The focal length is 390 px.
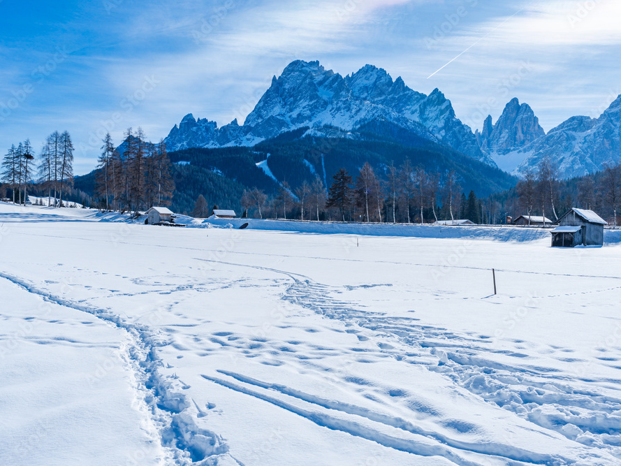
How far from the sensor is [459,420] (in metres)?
5.23

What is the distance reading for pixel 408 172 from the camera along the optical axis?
76459 millimetres

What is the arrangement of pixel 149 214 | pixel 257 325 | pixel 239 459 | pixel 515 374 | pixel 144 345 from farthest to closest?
1. pixel 149 214
2. pixel 257 325
3. pixel 144 345
4. pixel 515 374
5. pixel 239 459

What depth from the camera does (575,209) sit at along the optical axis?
41.8 meters

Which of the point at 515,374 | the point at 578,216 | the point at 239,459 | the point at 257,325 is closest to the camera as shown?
the point at 239,459

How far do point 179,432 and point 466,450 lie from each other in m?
3.55

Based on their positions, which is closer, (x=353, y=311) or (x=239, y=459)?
(x=239, y=459)

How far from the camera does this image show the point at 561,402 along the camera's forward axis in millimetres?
5808

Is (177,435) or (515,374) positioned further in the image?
(515,374)

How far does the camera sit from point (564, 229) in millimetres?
41059

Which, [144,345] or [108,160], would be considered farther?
[108,160]

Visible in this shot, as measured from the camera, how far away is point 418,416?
211 inches

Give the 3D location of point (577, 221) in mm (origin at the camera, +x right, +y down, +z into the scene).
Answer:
(28610, -1264, 42132)

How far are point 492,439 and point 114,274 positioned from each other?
15812 mm

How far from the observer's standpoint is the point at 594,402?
573 centimetres

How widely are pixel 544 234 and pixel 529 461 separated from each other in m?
48.4

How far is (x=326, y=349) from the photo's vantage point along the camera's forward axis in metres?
8.18

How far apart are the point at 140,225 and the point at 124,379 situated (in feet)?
174

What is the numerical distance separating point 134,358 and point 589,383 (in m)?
8.02

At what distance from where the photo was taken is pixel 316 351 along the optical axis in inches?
316

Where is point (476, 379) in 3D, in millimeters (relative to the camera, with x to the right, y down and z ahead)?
(2794, 2470, 6602)

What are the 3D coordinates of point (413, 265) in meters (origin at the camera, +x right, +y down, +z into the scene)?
(6.12, 1.91, 23.11)

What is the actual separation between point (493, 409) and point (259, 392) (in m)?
3.46
